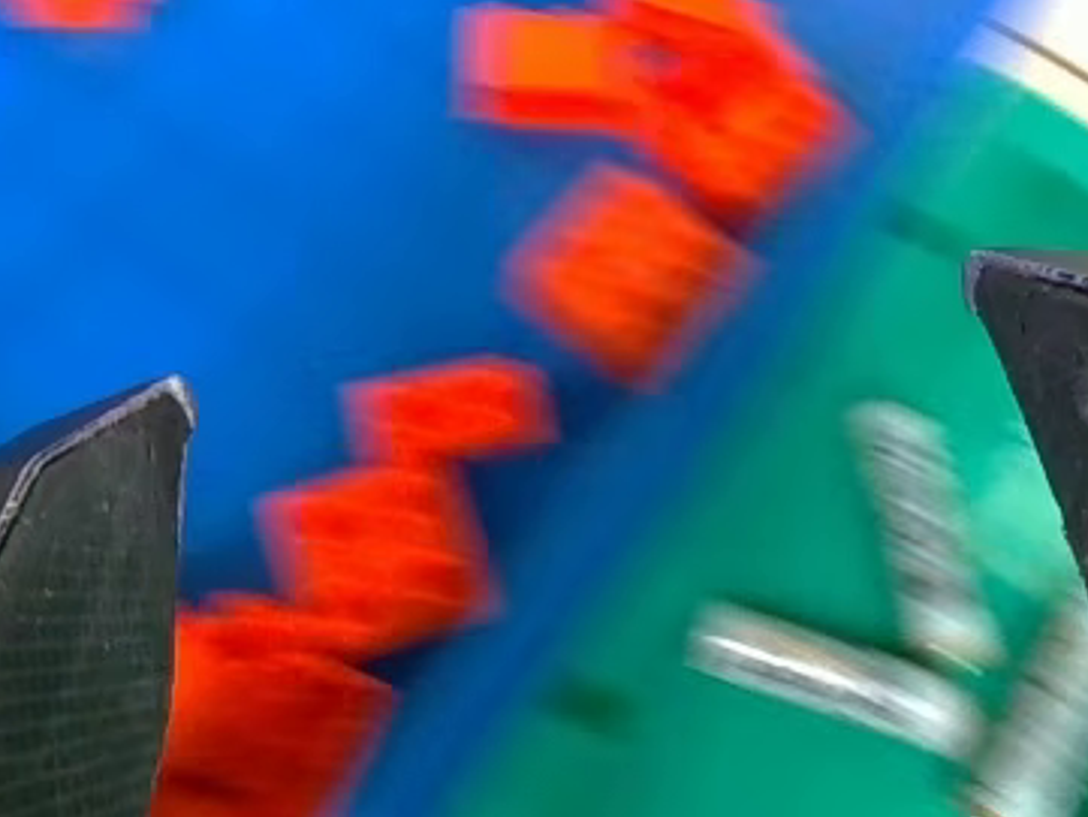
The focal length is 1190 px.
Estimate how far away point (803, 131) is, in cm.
22.7
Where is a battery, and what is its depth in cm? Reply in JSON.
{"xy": [760, 652], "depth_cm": 20.3}
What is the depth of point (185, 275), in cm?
22.8
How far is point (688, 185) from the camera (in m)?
0.23
